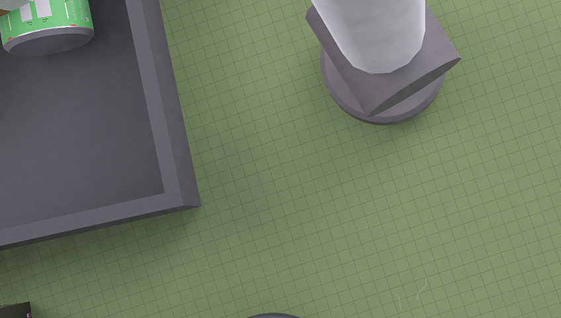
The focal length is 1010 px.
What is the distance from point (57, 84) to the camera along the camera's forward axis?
86.1 centimetres

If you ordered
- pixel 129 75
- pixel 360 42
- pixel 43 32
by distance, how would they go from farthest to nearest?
1. pixel 129 75
2. pixel 43 32
3. pixel 360 42

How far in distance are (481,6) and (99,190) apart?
35.3cm

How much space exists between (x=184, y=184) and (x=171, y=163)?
2.6cm

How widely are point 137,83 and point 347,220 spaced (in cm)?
21.2

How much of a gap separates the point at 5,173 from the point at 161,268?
6.21 inches

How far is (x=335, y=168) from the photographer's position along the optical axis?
0.834m

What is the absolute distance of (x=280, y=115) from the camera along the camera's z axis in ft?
2.763

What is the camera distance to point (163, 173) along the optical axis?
0.773m

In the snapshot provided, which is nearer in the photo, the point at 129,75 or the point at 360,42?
the point at 360,42

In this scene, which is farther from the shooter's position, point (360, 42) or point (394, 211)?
point (394, 211)

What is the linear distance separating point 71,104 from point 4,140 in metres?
0.066

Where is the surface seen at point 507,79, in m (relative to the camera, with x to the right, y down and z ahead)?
(0.185, -0.065, 0.823)

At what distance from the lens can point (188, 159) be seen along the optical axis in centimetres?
83.1

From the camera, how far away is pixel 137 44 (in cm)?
78.2

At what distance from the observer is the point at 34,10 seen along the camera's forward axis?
2.593 feet

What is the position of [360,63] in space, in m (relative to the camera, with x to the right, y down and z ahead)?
(0.051, -0.061, 0.645)

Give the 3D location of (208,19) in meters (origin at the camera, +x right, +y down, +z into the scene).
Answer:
(-0.061, -0.118, 0.854)

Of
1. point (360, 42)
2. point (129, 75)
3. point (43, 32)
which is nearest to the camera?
point (360, 42)

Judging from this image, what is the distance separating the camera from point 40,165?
85.9 cm

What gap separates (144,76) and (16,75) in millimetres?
149

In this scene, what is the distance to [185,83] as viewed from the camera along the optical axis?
85.2 cm

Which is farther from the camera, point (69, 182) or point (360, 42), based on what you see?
point (69, 182)
